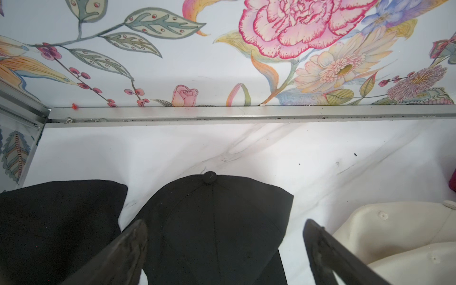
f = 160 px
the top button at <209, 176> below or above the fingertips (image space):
Above.
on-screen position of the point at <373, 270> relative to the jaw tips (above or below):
Below.
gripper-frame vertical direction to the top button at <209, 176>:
Down.
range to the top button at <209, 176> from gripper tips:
0.082 m.
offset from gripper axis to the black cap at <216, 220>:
Left 0.009 m / down 0.046 m.
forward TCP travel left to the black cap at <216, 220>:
0.041 m.
